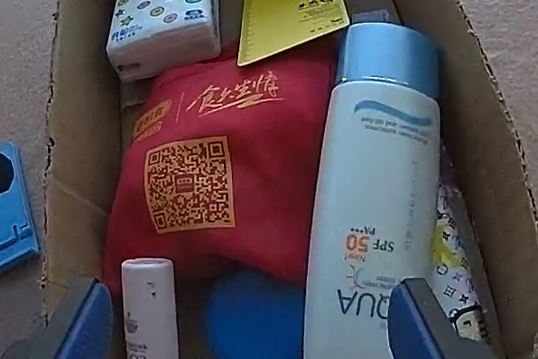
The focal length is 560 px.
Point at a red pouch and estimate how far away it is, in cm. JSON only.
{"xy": [217, 168], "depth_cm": 20.8}
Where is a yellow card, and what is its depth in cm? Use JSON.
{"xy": [291, 26], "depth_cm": 24.1}
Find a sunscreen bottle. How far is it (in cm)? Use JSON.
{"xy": [371, 212], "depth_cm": 18.6}
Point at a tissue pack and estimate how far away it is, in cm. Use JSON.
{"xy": [166, 9], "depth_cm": 26.1}
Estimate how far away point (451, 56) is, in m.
0.21
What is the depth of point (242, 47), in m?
0.24
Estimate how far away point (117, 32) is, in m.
0.27
